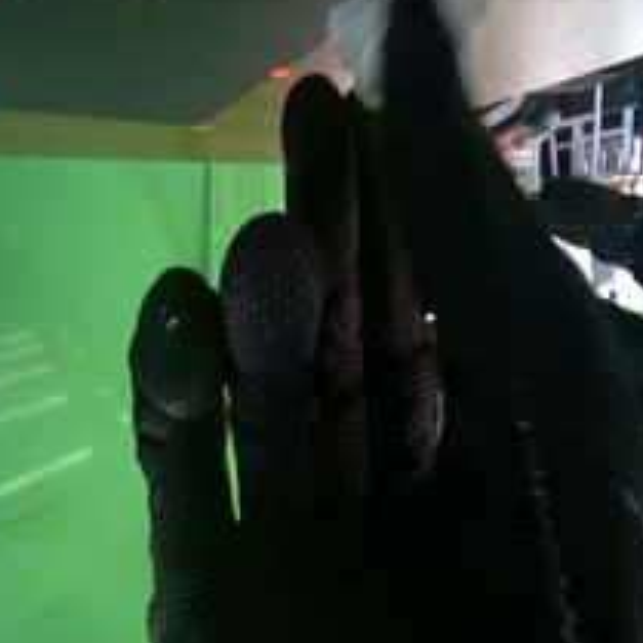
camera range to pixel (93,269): 0.990 m.
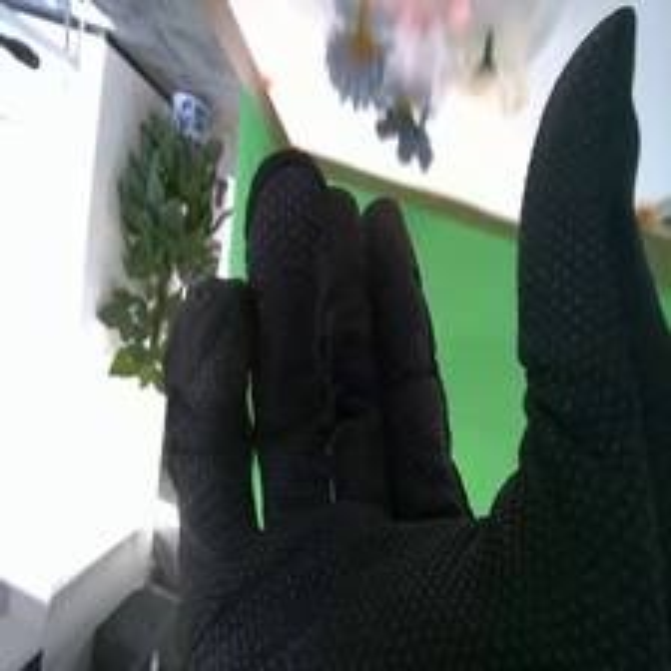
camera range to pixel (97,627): 2.990 m.
